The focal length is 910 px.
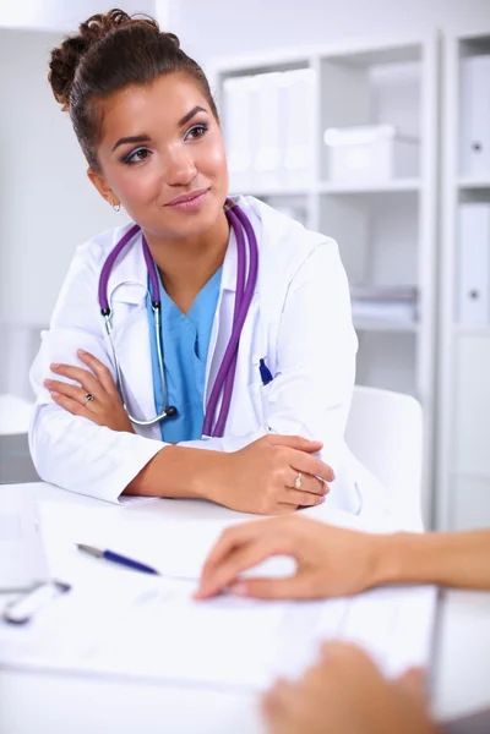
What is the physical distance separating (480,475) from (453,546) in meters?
1.87

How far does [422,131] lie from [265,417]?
1525 mm

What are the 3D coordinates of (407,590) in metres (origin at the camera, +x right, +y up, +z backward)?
(0.12, -0.17, -0.68)

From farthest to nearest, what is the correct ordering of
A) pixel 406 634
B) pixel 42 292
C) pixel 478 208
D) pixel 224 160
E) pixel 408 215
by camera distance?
1. pixel 42 292
2. pixel 408 215
3. pixel 478 208
4. pixel 224 160
5. pixel 406 634

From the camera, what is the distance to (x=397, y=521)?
1.24 meters

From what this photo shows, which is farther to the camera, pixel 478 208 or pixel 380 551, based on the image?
pixel 478 208

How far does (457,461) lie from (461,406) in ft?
0.51

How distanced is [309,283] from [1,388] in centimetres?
208

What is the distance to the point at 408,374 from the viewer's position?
114 inches

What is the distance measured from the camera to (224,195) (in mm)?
1277

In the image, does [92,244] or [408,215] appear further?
[408,215]

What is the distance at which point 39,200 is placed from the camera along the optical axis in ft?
11.0

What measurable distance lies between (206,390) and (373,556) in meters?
0.62

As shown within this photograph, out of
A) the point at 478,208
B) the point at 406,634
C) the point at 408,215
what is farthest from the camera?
the point at 408,215

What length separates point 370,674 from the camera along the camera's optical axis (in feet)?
1.69

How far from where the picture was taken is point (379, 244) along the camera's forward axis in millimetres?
2895

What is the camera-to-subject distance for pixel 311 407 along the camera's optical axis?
112 cm

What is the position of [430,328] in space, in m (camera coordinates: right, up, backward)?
(0.51, 0.11, -2.53)

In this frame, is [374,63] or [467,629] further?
[374,63]

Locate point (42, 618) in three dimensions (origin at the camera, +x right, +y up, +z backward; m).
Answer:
(-0.14, -0.17, -0.63)

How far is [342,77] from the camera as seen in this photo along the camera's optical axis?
2.77m

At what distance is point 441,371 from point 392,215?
0.59m

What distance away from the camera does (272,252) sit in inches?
49.9
